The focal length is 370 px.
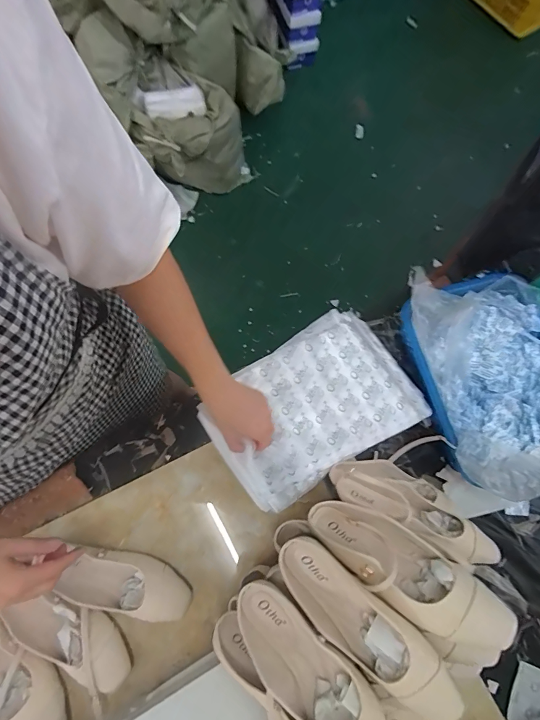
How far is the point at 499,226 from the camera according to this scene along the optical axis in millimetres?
880

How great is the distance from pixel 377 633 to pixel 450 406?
0.34 meters

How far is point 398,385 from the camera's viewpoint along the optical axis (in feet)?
2.01

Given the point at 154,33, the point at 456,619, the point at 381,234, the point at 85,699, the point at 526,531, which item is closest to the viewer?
the point at 456,619

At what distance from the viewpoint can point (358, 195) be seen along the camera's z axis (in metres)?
1.80

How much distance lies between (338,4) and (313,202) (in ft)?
4.12

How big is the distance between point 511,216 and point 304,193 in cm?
110.5

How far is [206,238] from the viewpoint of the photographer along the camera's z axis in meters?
1.58

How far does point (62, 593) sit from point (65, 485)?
158mm

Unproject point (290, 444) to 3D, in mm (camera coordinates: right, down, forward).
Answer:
(31, 136, 566)

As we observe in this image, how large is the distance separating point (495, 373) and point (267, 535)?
459 millimetres

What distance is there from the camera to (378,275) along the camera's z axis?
162.1 centimetres

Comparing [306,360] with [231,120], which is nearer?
[306,360]

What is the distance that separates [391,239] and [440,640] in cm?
161.3

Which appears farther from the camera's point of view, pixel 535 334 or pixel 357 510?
pixel 535 334

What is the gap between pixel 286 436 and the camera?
577 mm

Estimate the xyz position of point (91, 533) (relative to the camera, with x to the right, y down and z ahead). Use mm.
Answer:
(-284, 278, 538)

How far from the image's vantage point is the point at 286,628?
406 mm

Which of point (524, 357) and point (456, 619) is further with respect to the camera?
point (524, 357)

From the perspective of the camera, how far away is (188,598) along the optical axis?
0.49 meters

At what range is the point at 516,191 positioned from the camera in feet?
2.68

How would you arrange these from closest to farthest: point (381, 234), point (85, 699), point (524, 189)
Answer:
point (85, 699) → point (524, 189) → point (381, 234)

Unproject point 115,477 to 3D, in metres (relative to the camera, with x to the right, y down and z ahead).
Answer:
(-0.278, 0.212, 0.621)
